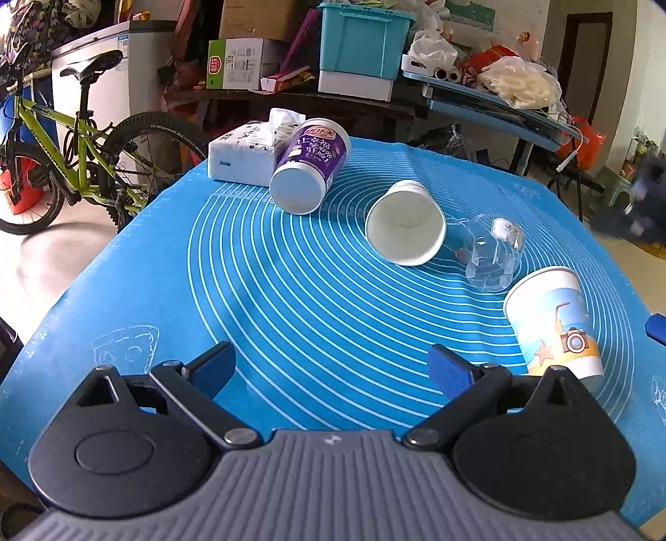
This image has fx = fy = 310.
**Question:** Could you check which is nearer to the camera, the point at [398, 529] or the purple cup? Answer in a sentence. Answer absent if you can't see it.
**Answer:** Between the purple cup and the point at [398, 529], the nearer to the camera turns out to be the point at [398, 529].

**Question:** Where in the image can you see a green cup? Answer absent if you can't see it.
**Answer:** absent

**Question:** Estimate the distance between the camera and the white paper cup at [406, 224]. Answer in a sentence. Answer absent if you can't see it.
**Answer:** The white paper cup at [406, 224] appears at a camera distance of 9.7 inches.

**Question:** How far does the camera sit from the point at [229, 393]? Answer in a sentence.
**Answer:** The point at [229, 393] is at a depth of 6.0 inches.

**Question:** Point to the blue mat. Answer absent if you can't see it.
**Answer:** [291, 291]

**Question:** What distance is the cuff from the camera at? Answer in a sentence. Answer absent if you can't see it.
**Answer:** absent

**Question:** Find the distance between the point at [391, 408] and the camera. Answer in a sentence.
**Answer:** The point at [391, 408] is at a depth of 6.2 inches.

**Question:** Where in the image can you see a tissue pack? Answer absent if you can't see it.
**Answer:** [245, 152]

